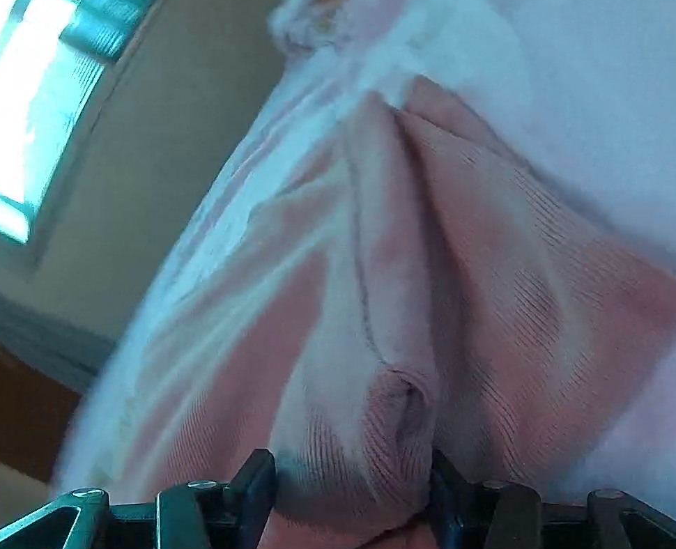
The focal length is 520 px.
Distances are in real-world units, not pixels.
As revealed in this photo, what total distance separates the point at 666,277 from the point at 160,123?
1641 mm

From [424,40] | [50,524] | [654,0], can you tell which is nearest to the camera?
[50,524]

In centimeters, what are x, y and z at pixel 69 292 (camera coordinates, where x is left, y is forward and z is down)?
(100.7, 176.7, 4.3)

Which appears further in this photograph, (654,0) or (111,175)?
(111,175)

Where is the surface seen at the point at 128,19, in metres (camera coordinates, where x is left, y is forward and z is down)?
(0.671, 1.449, -0.846)

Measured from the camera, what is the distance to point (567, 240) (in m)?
0.12

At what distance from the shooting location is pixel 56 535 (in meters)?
0.07

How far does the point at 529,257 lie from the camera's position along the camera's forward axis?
131 millimetres

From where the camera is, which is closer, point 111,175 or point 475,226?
point 475,226

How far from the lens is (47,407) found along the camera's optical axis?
1986mm

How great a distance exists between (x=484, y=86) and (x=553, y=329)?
0.17 m

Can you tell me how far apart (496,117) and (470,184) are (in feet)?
0.31

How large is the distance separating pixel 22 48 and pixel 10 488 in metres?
1.90

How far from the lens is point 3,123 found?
1.54 meters

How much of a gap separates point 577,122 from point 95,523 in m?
0.20

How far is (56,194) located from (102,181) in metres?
0.18

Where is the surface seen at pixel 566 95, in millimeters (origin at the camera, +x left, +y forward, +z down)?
(-95, 195, -78)

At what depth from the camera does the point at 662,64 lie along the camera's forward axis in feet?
0.51

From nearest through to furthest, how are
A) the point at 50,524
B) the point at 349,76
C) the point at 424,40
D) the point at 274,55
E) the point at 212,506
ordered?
the point at 50,524, the point at 212,506, the point at 424,40, the point at 349,76, the point at 274,55

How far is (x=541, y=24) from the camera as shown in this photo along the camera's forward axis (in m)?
0.23

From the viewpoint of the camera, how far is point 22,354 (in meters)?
1.77

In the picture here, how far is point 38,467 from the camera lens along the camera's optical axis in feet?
6.91
